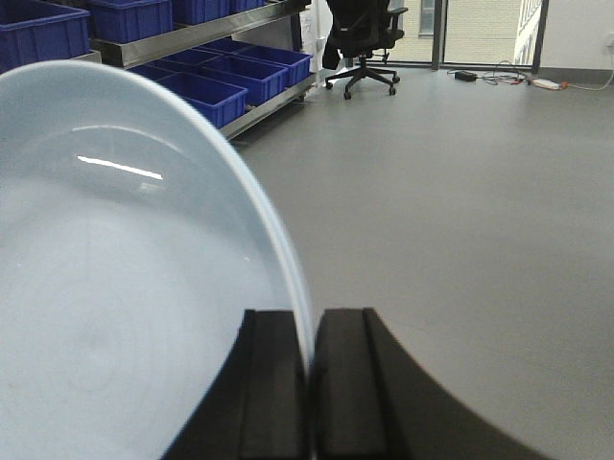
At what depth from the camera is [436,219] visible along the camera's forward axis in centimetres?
201.6

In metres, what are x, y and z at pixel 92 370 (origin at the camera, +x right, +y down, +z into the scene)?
(-0.071, 0.052, 0.160)

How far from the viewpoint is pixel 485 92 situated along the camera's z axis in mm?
3619

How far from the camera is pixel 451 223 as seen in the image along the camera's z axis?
6.482 ft

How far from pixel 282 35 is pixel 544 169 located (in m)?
2.193

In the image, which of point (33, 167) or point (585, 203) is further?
point (585, 203)

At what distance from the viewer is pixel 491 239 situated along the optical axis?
72.94 inches

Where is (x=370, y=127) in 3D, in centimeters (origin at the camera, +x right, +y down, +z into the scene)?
(43.7, -56.7, 313.1)

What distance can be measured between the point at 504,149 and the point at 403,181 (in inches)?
26.68

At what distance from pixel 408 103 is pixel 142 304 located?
357.8 cm

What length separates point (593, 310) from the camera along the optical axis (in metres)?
1.469

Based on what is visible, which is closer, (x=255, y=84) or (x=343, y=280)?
(x=343, y=280)

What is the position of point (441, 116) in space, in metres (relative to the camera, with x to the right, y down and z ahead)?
(0.925, -0.657, 3.209)

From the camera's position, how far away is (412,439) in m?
0.069

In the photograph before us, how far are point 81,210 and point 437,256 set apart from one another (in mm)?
1721

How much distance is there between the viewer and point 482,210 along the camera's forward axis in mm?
2058

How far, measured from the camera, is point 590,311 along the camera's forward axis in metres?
1.466

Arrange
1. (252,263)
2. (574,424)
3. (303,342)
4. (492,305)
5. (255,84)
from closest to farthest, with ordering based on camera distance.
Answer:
(303,342) < (252,263) < (574,424) < (492,305) < (255,84)

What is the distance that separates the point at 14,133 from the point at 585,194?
7.735ft

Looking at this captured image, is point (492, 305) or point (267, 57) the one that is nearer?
point (492, 305)

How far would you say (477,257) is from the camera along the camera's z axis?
69.05 inches

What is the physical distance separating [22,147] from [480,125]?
123.04 inches

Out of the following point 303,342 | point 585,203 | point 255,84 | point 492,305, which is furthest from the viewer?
point 255,84
